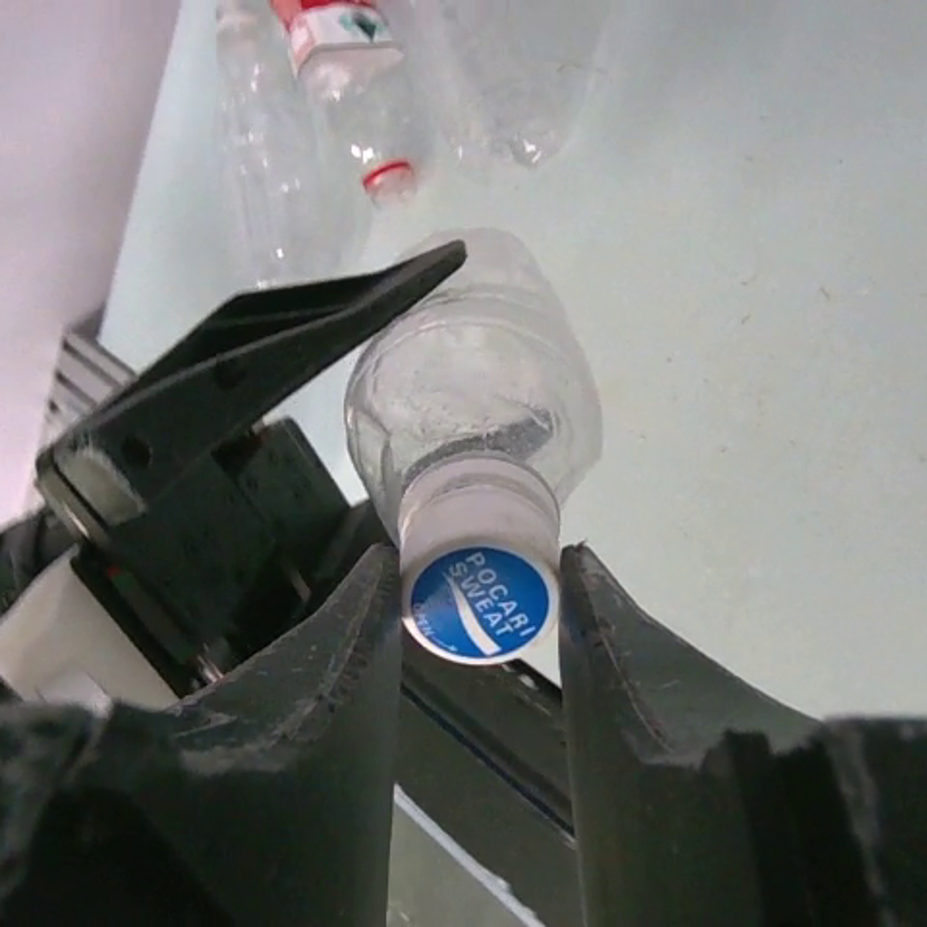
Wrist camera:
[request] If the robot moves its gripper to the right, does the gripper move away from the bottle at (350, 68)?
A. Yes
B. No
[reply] A
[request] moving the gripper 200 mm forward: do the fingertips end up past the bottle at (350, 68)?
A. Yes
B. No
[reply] B
